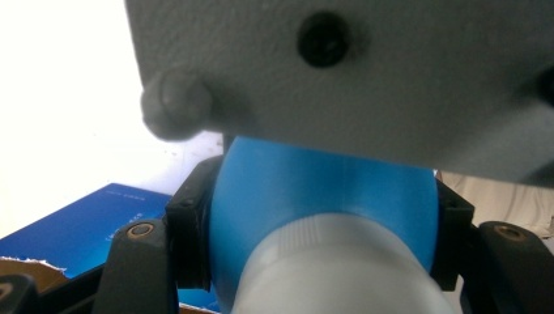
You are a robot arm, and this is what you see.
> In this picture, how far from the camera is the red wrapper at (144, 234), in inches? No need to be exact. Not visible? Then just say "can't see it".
can't see it
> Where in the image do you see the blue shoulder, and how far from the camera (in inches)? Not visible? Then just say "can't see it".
(320, 190), 3 inches
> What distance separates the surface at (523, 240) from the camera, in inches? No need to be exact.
3
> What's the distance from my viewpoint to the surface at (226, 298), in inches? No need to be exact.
3
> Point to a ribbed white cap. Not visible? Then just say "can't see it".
(333, 268)
